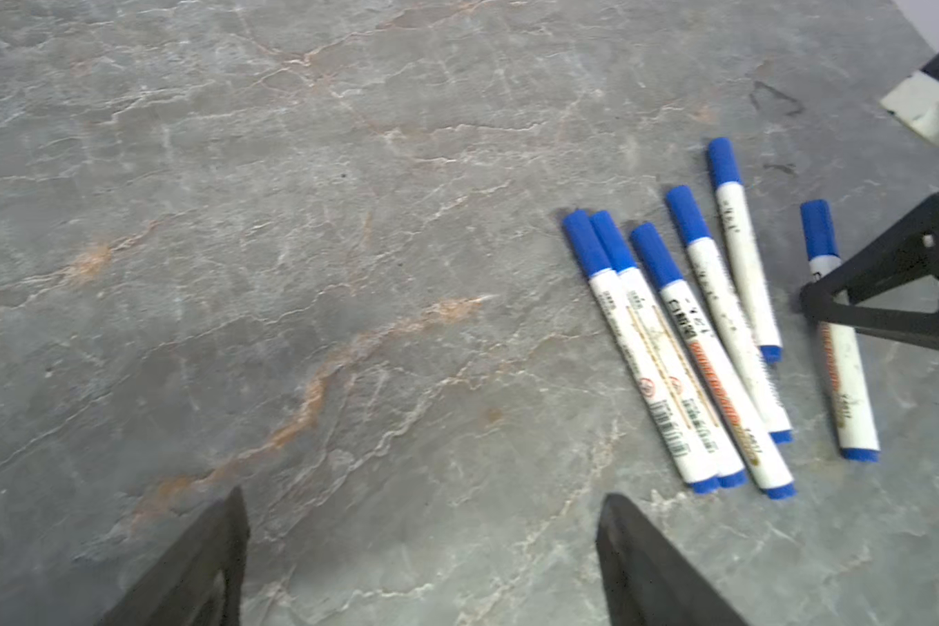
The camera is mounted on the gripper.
Taken left-right from the claw, the blue pen cap seen at <817, 224> is located 10.1 inches right.
Along where the gripper points, the separation between its tips and the glossy blue cap seen at <647, 241> is 6.9 inches.
The white pen seen at <702, 250> sits 9.6 inches from the gripper's fingertips.
